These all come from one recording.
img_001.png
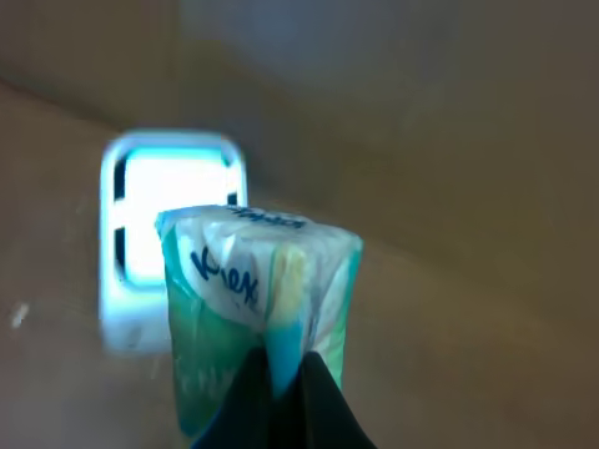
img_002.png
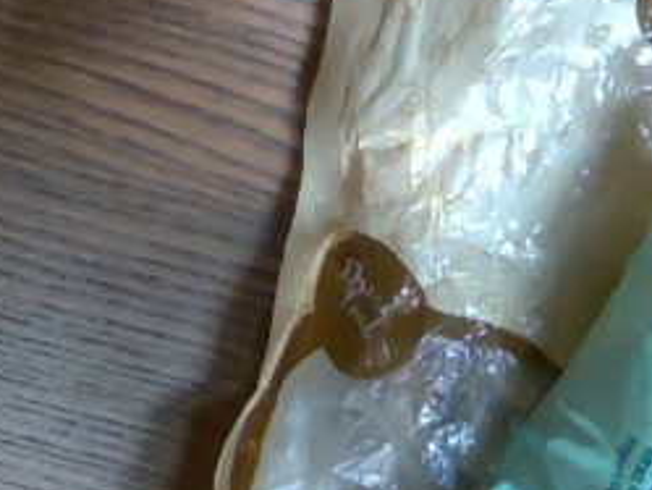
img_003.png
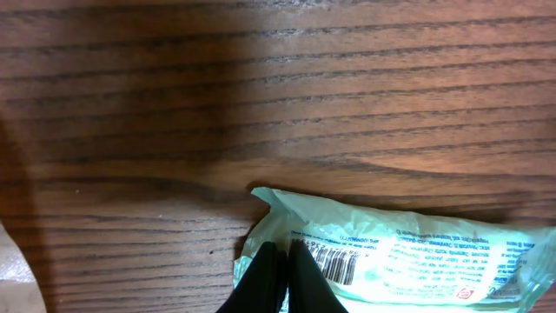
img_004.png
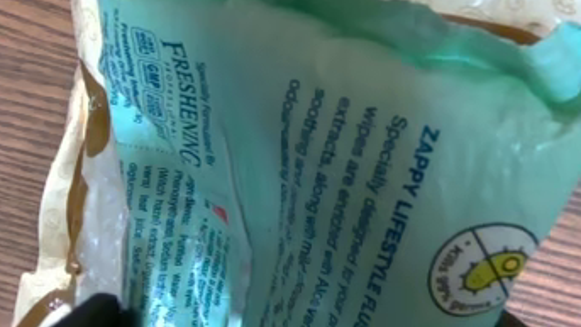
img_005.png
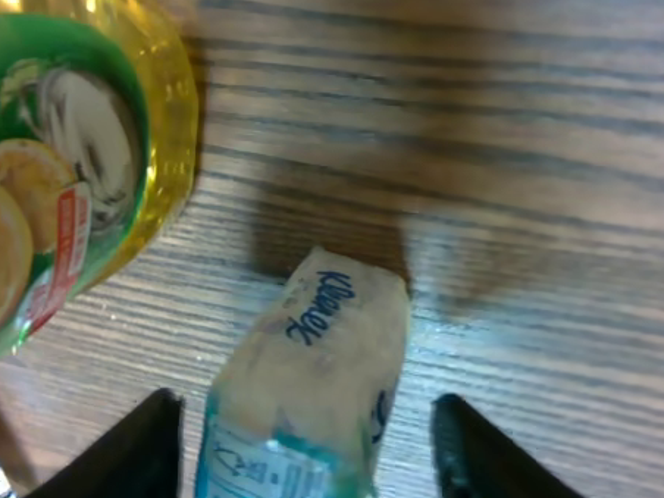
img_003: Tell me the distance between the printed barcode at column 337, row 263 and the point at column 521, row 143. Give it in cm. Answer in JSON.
{"estimate_cm": 9.4}

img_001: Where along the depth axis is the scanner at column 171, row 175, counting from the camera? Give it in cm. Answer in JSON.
{"estimate_cm": 24.6}

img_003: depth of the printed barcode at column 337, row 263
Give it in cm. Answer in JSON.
{"estimate_cm": 9.5}

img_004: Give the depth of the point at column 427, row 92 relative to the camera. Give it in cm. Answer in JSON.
{"estimate_cm": 6.4}

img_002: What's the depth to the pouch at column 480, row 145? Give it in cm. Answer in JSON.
{"estimate_cm": 12.4}

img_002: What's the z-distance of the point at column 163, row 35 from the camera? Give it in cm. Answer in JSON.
{"estimate_cm": 14.0}

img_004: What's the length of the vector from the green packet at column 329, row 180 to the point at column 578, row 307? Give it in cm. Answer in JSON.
{"estimate_cm": 12.1}

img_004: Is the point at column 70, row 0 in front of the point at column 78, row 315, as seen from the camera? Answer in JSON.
{"estimate": false}

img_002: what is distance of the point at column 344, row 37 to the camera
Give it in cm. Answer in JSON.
{"estimate_cm": 14.3}

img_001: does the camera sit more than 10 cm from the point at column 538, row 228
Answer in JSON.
{"estimate": true}

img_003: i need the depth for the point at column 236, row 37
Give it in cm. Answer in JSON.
{"estimate_cm": 8.1}

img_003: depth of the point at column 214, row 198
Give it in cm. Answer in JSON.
{"estimate_cm": 9.8}

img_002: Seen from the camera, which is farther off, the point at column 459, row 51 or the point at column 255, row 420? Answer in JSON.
{"estimate": "point at column 255, row 420"}

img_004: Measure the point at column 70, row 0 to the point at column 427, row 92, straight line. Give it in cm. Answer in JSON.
{"estimate_cm": 10.7}

